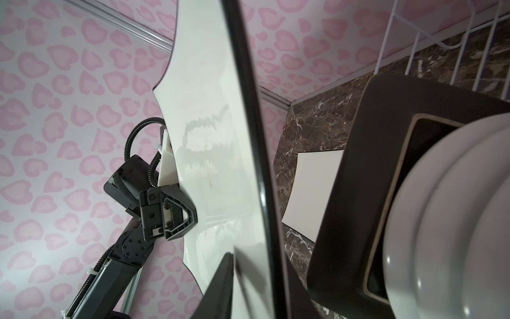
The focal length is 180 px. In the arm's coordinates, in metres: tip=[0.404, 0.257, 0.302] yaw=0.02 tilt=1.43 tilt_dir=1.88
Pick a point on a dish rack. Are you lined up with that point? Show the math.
Dish rack: at (463, 41)
Going straight down, the gripper lands at: (389, 284)
Gap right in the picture ≈ 0.173 m
Gap up in the picture ≈ 0.287 m
Picture right, in the arm's axes = (cos(yaw), sin(yaw)) = (cos(0.02), sin(0.02)) = (1.000, 0.020)
Picture up, in the arm's axes = (-sin(yaw), cos(yaw)) = (-0.020, 1.000)
Move = gap right × picture right + gap up × picture up = 0.173 × (1.000, 0.020) + 0.287 × (-0.020, 1.000) = (0.167, 0.290) m
New position = tip + move = (0.404, 0.257) + (0.167, 0.290) = (0.571, 0.547) m
Distance to move = √(0.167² + 0.290²) = 0.335 m
Lined up (within 0.02 m)? 0.335 ≥ 0.02, so no
